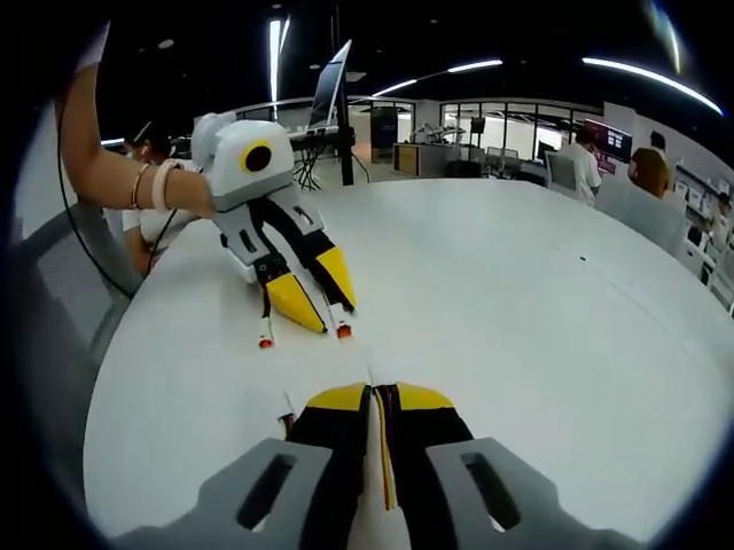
**Question:** What is the distance between the camera and pixel [323, 118]?
**Answer:** It's roughly 49.1 centimetres from the lens.

**Question:** How much extra depth does pixel [218, 324] have over pixel [517, 401]?
**Answer:** By about 6.1 centimetres.

**Question:** depth from camera for pixel [266, 265]
**Answer:** Around 16.4 centimetres.

**Question:** Find the depth of pixel [399, 312].
**Answer:** Depth: 18.7 centimetres.

**Question:** Has pixel [481, 369] got more than 20 centimetres of space between it and the camera? Write 1 for yes and 0 for no.
**Answer:** 0

**Question:** Depth to pixel [507, 146], please.
**Answer:** That's 437.5 centimetres.

**Question:** I'm wondering how far pixel [266, 265] is from pixel [507, 146].
**Answer:** Around 611.5 centimetres, point to point.

